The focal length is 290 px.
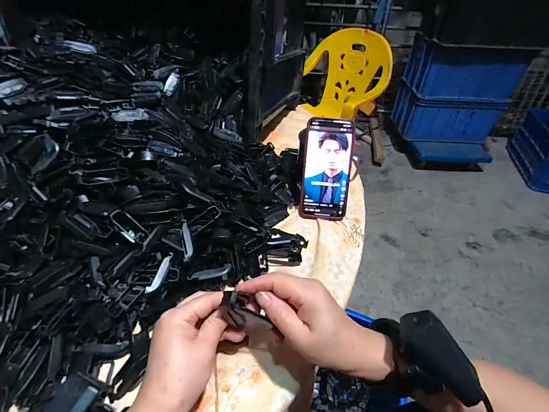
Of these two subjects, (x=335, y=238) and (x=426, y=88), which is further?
(x=426, y=88)

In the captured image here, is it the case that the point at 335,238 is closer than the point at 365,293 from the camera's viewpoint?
Yes

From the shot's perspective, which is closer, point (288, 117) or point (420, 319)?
point (420, 319)

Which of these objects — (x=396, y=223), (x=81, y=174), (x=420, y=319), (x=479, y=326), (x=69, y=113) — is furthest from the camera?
(x=396, y=223)

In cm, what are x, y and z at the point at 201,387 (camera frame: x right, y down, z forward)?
(-5.9, 14.7, 23.8)

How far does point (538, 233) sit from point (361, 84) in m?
1.342

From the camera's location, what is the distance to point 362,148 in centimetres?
219.6

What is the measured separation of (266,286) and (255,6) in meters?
0.397

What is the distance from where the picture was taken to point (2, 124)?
0.406 m

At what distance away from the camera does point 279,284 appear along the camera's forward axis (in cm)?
26.1

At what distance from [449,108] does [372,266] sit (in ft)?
4.144

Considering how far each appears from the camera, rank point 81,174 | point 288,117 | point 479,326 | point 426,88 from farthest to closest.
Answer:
1. point 426,88
2. point 479,326
3. point 288,117
4. point 81,174

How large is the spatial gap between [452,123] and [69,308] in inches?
90.85

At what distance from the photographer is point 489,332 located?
3.754 feet

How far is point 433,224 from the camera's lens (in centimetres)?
162.4

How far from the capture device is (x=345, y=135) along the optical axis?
0.458 metres

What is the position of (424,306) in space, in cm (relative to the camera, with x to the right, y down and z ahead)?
(64.4, 42.9, 124.6)

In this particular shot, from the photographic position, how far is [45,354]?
0.943 feet

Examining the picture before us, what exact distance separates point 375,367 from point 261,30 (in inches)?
18.41

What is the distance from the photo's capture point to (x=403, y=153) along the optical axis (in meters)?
2.164

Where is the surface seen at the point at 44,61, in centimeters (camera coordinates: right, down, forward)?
(-35.8, -22.7, 44.4)

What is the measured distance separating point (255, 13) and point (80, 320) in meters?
0.460

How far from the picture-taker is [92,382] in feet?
0.719
